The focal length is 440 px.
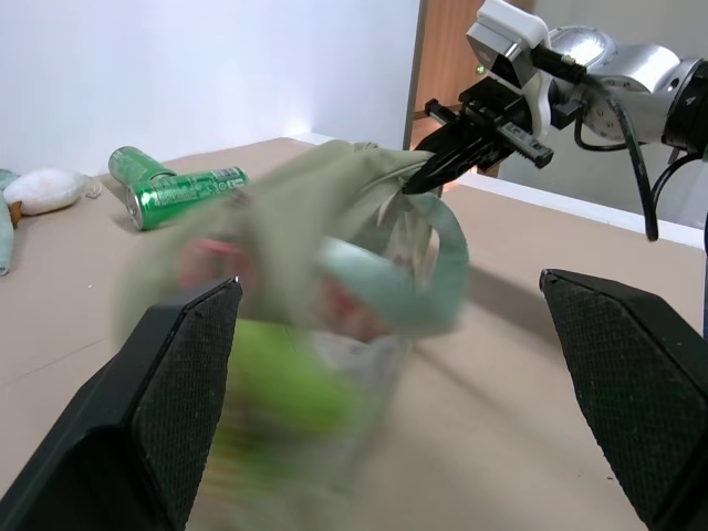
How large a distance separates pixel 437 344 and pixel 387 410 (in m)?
0.08

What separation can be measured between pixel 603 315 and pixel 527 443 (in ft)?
0.72

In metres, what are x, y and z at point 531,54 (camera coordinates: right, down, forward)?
(0.110, -0.130, 0.271)

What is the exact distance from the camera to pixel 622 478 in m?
0.07

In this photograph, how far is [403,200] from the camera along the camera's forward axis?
0.32 metres

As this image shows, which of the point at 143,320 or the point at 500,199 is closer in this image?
the point at 143,320

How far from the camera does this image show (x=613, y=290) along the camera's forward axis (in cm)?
7.9

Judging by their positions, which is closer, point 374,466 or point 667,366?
point 667,366

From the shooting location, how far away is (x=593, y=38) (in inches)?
12.36

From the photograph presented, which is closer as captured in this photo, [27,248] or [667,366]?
[667,366]

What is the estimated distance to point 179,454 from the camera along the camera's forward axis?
68 millimetres

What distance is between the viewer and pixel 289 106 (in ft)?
3.02

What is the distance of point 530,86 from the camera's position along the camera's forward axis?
0.972 ft

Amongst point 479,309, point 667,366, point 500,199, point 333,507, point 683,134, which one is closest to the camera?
point 667,366

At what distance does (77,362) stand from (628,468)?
33.9cm

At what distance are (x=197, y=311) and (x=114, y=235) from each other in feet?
1.54

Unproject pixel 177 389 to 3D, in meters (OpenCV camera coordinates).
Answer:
(-0.028, 0.020, 0.069)

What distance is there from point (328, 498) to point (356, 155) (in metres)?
0.20

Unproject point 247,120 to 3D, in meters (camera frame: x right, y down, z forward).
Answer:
(-0.208, -0.279, 0.847)

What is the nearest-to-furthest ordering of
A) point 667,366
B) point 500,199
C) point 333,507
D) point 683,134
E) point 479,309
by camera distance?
point 667,366
point 333,507
point 683,134
point 479,309
point 500,199

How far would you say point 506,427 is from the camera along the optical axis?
275 mm

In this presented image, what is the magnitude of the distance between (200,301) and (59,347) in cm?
30.8

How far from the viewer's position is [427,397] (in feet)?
0.96
